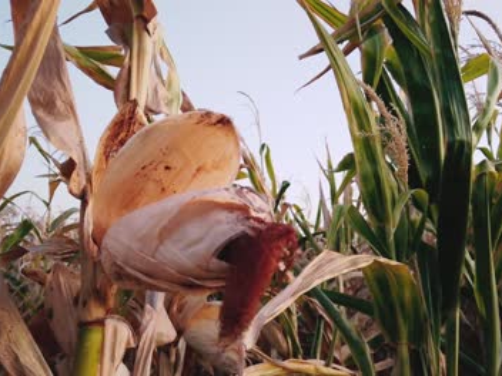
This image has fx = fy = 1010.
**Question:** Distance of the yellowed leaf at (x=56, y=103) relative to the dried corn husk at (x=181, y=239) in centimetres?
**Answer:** 27.9

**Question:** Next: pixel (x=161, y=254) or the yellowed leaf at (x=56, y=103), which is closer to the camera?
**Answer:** pixel (x=161, y=254)

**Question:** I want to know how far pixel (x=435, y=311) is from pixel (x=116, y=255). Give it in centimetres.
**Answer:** 70.9

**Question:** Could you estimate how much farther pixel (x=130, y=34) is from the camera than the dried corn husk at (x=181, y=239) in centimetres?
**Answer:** 28.3

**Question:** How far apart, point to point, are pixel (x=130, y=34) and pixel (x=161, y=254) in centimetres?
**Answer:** 38.2

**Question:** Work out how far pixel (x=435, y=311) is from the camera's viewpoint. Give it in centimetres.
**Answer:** 156.9

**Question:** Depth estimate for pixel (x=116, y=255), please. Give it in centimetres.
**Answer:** 100.6

